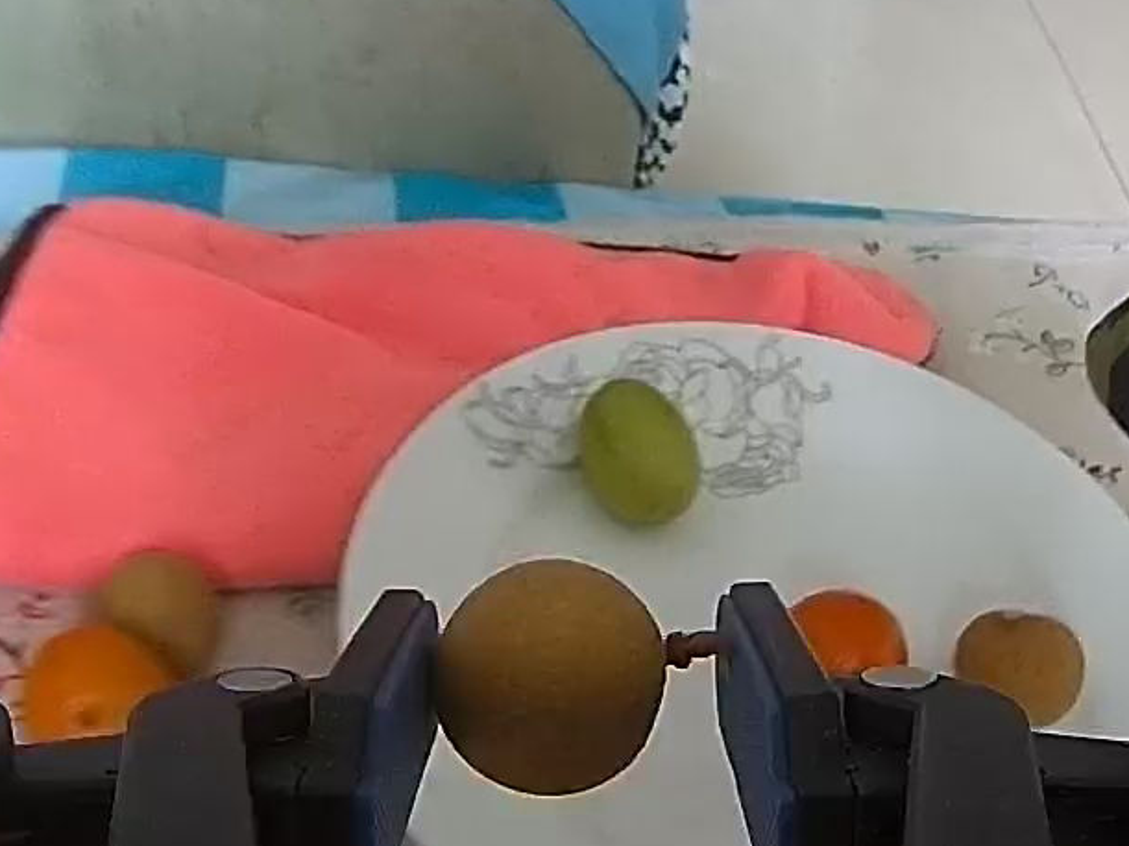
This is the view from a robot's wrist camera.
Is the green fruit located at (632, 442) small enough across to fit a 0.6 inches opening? no
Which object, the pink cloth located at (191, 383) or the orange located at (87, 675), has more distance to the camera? pink cloth
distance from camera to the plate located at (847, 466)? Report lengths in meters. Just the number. 0.36
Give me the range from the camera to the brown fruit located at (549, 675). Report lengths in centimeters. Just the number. 14
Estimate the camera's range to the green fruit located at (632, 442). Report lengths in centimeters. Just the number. 32
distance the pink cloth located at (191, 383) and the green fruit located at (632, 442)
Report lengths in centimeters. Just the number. 11
